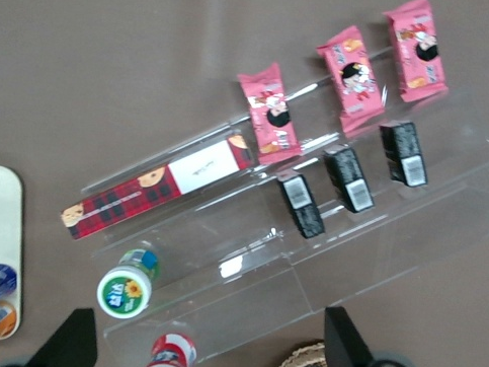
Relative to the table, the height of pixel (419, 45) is 66 millimeters.
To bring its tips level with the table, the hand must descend 420 millimeters.
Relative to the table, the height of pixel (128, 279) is 171 millimeters.
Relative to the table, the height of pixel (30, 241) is 0 millimeters.
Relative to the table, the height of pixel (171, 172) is 112 millimeters.
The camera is 568 millimeters above the table.
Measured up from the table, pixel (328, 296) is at 25 millimeters.
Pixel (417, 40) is 66 millimeters above the table.
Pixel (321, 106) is 0 millimeters above the table.
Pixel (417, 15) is 64 millimeters above the table.
